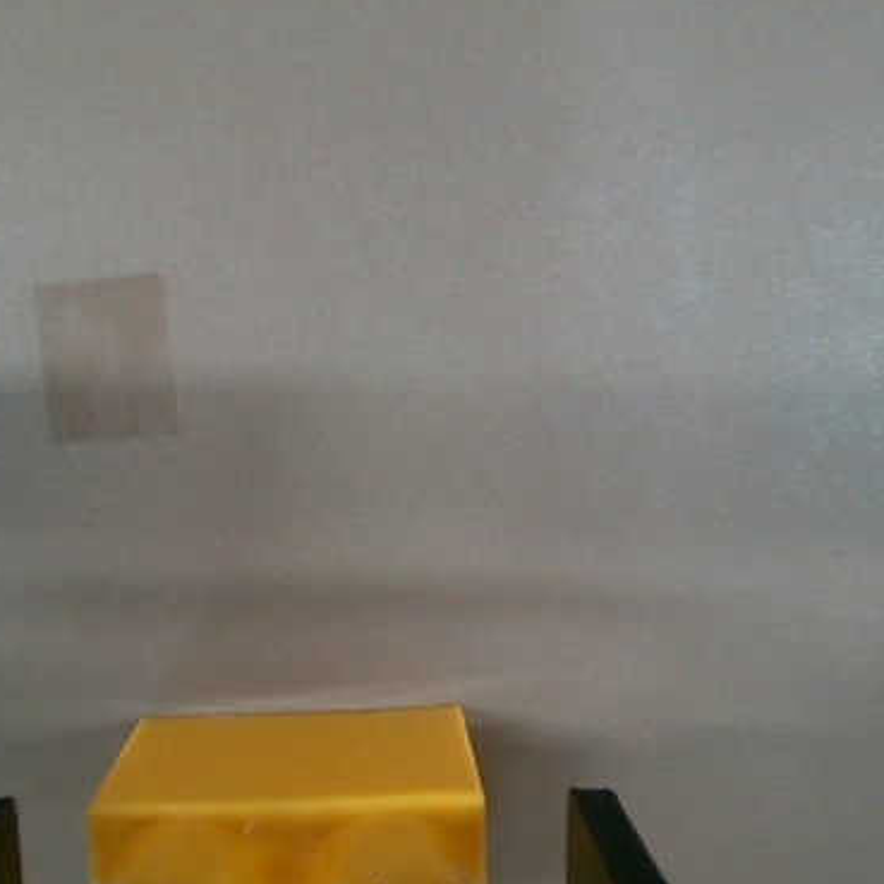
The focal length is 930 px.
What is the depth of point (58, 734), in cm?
17.7
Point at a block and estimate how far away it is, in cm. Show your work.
Pixel: (267, 846)
Endpoints: (92, 866), (485, 866)
Size in pixels = 485 - 92 = 393 px
True size: about 6.2 cm
Depth = focal length * true size / size in pixels = 930 * 6.2 / 393 = 14.7 cm
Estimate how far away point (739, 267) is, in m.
0.169
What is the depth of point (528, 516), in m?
0.173
